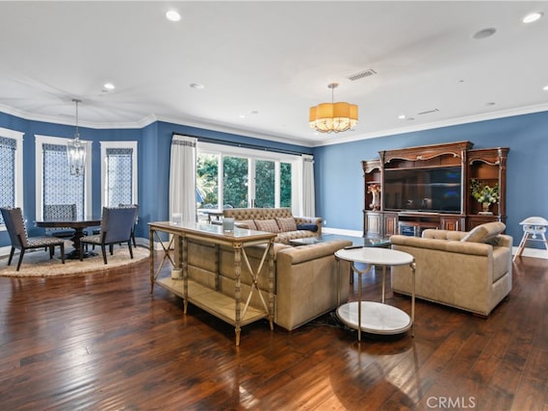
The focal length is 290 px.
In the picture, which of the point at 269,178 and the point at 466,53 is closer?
the point at 466,53

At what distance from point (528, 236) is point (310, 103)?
489cm

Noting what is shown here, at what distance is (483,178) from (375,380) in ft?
19.5

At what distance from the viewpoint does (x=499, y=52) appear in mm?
3427

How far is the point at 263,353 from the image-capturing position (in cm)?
223

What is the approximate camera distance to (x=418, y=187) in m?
6.89

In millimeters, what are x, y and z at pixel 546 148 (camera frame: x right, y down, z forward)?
(5099, -1063, 5411)

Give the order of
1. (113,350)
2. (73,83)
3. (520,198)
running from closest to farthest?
(113,350) < (73,83) < (520,198)

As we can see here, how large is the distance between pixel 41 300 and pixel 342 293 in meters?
3.34

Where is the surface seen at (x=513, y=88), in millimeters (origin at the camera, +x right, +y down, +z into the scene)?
(3791, -1856, 4579)

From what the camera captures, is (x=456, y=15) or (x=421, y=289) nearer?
(x=456, y=15)

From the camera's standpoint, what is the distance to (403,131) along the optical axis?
7357 millimetres

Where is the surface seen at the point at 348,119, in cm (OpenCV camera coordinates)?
(100, -116, 395)

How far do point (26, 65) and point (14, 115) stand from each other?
2.81 m

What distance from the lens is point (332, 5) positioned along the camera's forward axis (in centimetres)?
256

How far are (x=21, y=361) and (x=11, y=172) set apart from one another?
17.5 ft

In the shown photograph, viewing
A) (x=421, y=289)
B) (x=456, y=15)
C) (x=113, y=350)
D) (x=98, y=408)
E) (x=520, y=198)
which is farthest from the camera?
(x=520, y=198)

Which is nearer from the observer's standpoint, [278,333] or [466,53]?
[278,333]

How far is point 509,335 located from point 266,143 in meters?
6.84

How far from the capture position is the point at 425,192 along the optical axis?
677cm

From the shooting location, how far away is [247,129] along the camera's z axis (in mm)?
7542

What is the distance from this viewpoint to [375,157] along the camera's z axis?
7.95m

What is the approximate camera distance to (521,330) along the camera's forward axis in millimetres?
2595
